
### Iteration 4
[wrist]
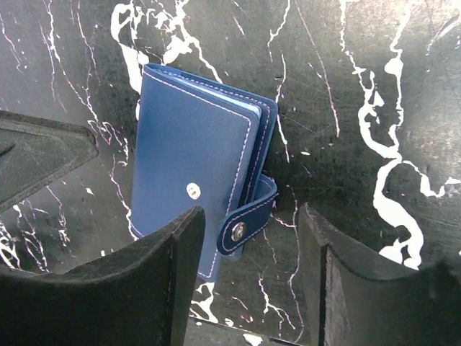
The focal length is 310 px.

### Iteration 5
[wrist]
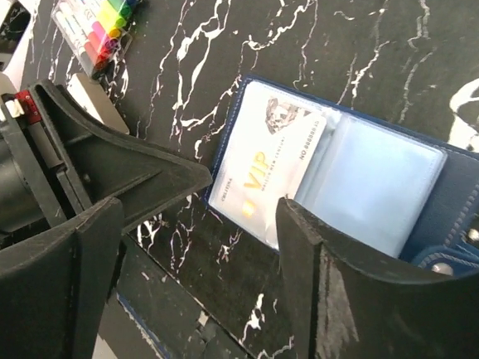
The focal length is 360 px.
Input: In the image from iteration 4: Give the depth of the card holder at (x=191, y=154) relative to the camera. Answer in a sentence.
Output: The card holder at (x=191, y=154) is at a depth of 16.0 cm.
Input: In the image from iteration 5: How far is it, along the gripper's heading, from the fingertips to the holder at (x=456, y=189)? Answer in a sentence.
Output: Ignoring sideways offset, the holder at (x=456, y=189) is ahead of the fingertips along the tool axis by 1.9 cm.
